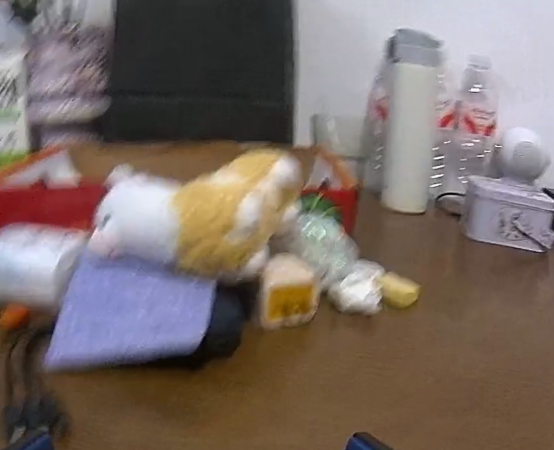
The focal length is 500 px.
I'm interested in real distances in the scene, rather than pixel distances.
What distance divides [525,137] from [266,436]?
0.617 metres

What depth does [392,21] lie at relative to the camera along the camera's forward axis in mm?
692

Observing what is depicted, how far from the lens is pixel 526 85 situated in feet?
2.248

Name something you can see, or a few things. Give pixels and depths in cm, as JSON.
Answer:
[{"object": "crumpled white wrapper", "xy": [354, 288], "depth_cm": 33.9}, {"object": "yellow block", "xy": [399, 288], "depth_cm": 36.3}, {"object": "yellow-labelled packet", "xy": [289, 296], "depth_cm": 31.3}]

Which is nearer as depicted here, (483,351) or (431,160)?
(483,351)

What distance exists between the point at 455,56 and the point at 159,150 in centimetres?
45.5

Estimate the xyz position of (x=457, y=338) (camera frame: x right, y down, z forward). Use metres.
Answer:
(0.125, 0.072, 0.319)

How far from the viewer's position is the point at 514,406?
24.9cm

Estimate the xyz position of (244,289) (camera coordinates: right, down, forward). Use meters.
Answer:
(-0.021, 0.042, 0.322)

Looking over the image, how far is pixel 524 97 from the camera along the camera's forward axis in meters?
0.691

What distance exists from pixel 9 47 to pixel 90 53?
0.169 m

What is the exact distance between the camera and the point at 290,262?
33.5cm

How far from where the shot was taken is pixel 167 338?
0.802 ft

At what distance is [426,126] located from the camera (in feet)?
1.951

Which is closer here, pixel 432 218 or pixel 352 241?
pixel 352 241

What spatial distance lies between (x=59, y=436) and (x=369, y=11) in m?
0.692

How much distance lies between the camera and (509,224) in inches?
20.84

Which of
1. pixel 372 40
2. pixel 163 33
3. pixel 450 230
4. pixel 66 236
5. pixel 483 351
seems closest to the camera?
pixel 483 351
